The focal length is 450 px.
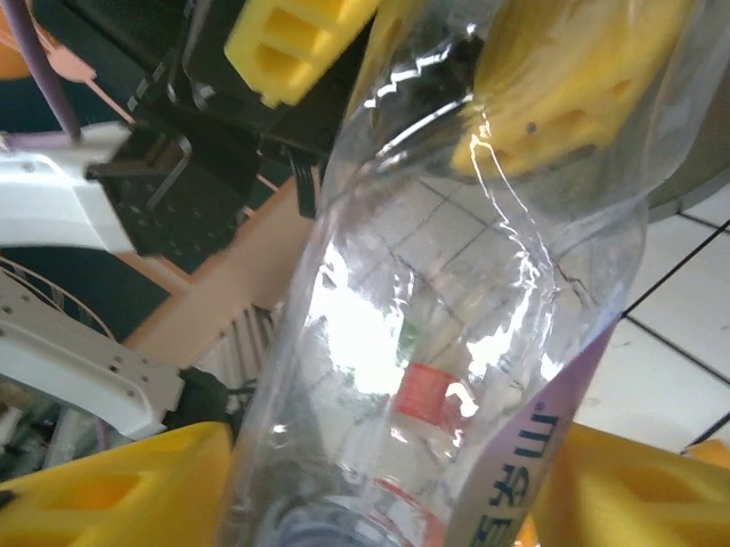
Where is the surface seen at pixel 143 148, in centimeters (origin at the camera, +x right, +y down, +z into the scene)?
(-11.4, -6.7, 23.0)

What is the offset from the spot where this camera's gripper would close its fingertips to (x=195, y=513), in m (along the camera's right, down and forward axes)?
(-0.030, 0.004, -0.019)

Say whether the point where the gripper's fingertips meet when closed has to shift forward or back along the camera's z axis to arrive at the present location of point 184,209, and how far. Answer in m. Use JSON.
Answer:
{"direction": "forward", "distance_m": 0.135}

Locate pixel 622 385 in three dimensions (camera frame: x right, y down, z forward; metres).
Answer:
(0.190, 0.079, 0.329)

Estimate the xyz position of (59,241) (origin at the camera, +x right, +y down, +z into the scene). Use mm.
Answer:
(-172, -21, 251)

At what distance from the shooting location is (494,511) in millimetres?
65

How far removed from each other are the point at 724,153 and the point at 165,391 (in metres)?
0.52

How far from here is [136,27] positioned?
179 mm

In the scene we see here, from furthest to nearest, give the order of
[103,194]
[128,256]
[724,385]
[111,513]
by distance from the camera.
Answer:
[128,256] > [724,385] > [103,194] > [111,513]

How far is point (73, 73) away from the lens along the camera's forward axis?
56.1 centimetres

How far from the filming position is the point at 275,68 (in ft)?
0.31

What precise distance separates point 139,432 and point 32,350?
0.384 feet

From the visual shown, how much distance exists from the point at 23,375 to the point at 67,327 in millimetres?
47

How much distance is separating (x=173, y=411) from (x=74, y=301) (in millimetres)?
380

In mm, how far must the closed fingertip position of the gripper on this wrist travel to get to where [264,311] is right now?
707

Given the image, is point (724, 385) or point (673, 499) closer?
point (673, 499)

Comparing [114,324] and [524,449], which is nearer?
[524,449]

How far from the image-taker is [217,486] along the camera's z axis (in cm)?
8.3

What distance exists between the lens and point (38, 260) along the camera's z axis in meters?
0.64

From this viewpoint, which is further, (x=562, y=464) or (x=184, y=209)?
(x=184, y=209)

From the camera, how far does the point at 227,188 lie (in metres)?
0.22

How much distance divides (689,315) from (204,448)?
0.37 m

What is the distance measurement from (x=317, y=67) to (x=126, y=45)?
0.458ft

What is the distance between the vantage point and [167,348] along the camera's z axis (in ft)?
2.54

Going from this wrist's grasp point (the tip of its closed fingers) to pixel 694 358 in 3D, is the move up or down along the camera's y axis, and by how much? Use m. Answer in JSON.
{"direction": "down", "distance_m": 0.022}

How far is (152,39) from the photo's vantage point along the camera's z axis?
0.600ft

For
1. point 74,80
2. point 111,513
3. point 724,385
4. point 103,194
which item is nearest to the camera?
point 111,513
